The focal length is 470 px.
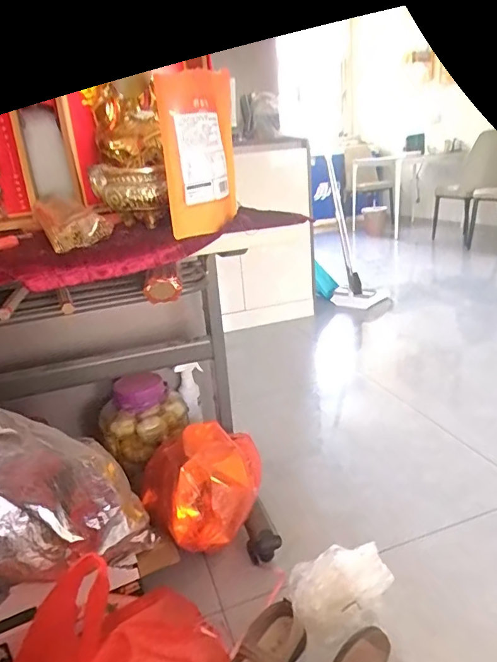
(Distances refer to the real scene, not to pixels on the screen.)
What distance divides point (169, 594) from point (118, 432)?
399mm

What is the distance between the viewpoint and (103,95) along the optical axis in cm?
99.3

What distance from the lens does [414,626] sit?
0.83m

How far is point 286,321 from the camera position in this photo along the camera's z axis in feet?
8.06

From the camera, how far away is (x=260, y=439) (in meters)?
1.38

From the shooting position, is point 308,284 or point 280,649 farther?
point 308,284

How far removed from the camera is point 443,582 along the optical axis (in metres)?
0.91

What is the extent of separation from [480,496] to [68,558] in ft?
3.04

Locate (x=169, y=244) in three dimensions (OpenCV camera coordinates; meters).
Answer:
(-0.109, -0.120, 0.655)

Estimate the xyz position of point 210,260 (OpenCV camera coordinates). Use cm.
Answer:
(-7.4, -13.8, 92.0)

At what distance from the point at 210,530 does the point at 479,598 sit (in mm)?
514

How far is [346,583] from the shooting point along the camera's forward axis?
87.0cm

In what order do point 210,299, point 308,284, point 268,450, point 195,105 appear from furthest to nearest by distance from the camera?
point 308,284, point 268,450, point 210,299, point 195,105

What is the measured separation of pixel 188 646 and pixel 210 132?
0.75 metres

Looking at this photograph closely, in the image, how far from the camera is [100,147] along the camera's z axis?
938 millimetres

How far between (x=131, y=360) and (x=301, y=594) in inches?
22.83

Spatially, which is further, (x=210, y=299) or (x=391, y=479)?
(x=391, y=479)

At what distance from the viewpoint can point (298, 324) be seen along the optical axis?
8.118 ft

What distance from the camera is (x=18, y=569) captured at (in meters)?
0.67

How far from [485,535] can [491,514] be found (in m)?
0.08

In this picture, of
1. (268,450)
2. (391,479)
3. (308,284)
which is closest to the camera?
(391,479)

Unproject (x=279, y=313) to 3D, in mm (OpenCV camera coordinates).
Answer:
(160, -89, 2426)
